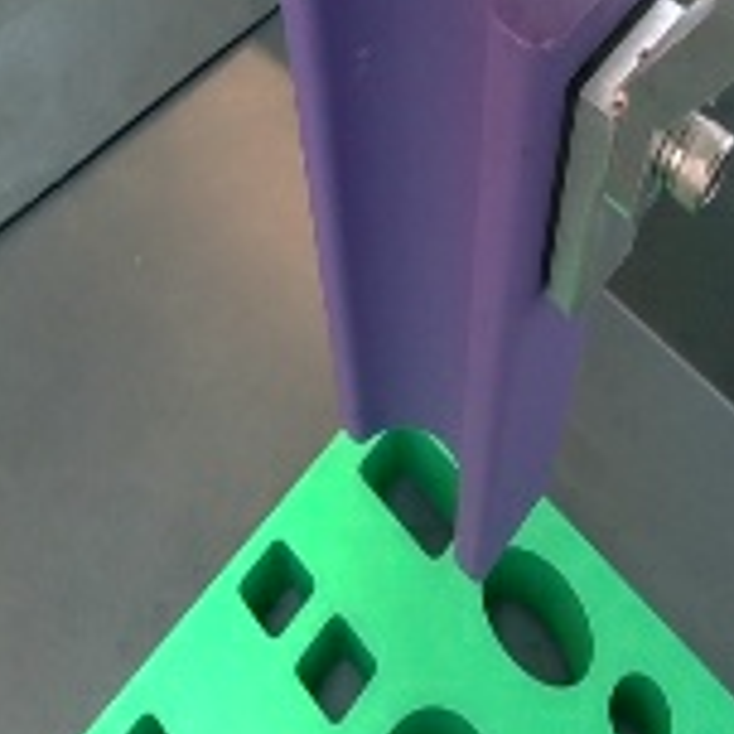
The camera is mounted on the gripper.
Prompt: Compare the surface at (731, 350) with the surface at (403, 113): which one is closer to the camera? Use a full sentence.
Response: Of the two, the surface at (731, 350) and the surface at (403, 113), the one nearest the camera is the surface at (403, 113).

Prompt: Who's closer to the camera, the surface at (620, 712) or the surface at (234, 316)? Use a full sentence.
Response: Of the surface at (620, 712) and the surface at (234, 316), the shallower in depth is the surface at (620, 712).

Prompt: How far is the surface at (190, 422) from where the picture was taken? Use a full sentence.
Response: Seen from the camera, the surface at (190, 422) lies at a depth of 0.441 m.

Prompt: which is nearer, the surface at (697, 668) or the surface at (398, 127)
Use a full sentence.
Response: Comparing how far the surface at (697, 668) and the surface at (398, 127) are from the camera, the nearer is the surface at (398, 127).

